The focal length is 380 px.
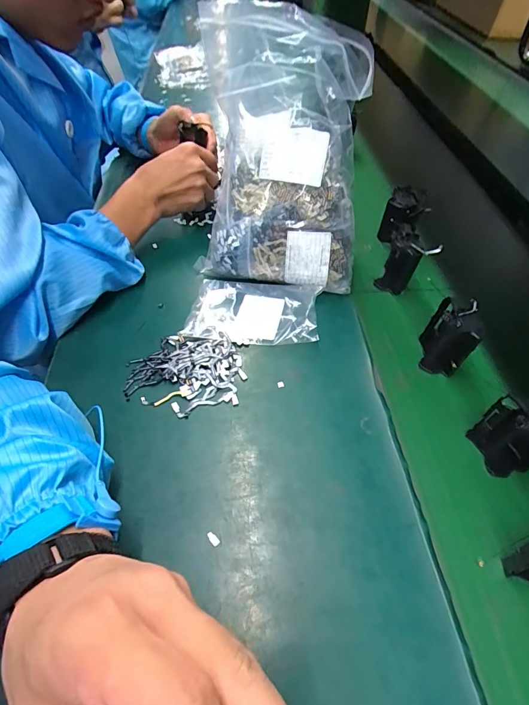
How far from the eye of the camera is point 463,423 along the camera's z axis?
1.198ft

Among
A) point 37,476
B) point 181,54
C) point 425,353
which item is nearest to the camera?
point 37,476

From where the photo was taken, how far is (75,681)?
5.31 inches

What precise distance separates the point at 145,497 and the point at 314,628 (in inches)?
6.39

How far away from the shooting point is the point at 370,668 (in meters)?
0.250

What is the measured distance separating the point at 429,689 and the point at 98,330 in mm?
432

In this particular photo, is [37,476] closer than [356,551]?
Yes

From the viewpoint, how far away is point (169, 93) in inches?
31.72

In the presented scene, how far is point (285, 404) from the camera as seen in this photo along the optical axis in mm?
373

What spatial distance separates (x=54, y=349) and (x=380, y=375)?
0.352 metres

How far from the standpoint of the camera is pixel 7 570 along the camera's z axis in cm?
19.2

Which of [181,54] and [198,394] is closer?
[198,394]

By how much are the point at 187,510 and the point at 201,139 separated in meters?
0.465

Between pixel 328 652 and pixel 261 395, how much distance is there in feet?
0.677

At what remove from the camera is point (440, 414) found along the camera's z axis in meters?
0.369

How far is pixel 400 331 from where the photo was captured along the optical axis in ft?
1.417

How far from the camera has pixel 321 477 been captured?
0.326 meters

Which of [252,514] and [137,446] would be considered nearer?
[252,514]

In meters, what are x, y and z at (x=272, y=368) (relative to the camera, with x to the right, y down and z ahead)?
(0.008, 0.017, 0.397)

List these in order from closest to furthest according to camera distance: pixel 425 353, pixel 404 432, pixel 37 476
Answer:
pixel 37 476 < pixel 404 432 < pixel 425 353

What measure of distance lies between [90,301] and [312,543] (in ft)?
1.117

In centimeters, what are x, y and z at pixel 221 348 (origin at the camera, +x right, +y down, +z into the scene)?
(-4.5, -0.4, 40.3)

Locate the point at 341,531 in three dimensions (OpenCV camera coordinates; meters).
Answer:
(0.061, 0.141, 0.299)
